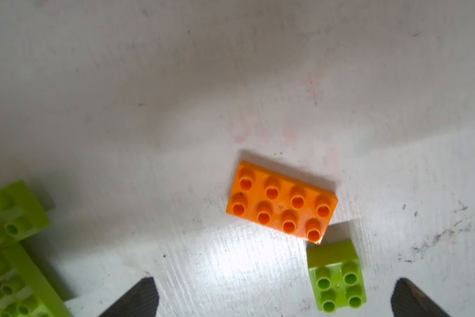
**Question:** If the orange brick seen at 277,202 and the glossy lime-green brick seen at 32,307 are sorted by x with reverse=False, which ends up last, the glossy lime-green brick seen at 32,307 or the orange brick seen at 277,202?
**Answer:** the orange brick

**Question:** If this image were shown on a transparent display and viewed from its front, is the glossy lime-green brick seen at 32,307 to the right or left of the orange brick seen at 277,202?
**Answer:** left

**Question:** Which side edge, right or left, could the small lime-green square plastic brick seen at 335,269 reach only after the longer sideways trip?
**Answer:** left

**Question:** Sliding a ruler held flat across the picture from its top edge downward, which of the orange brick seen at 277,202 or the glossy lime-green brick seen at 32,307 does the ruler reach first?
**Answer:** the orange brick

